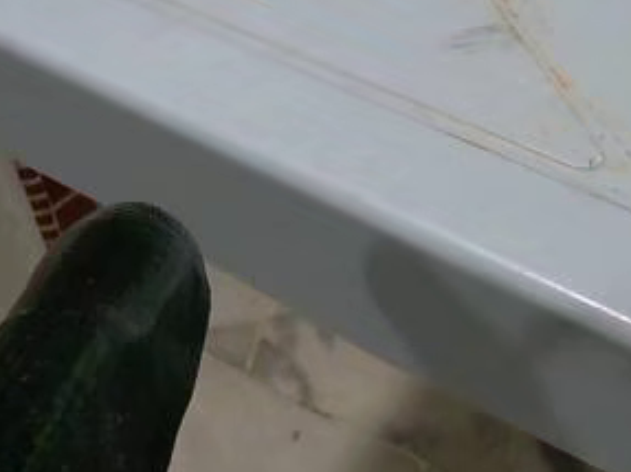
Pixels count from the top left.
Seen from the camera, the spot at x=519, y=187 lies further off than the spot at x=128, y=343 by about 3.9 inches.
Looking at the spot at x=339, y=145 and the spot at x=64, y=339, what sits nearer the lens is the spot at x=64, y=339.
Of the spot at x=355, y=387 and the spot at x=407, y=27, the one sitting further away is the spot at x=355, y=387.
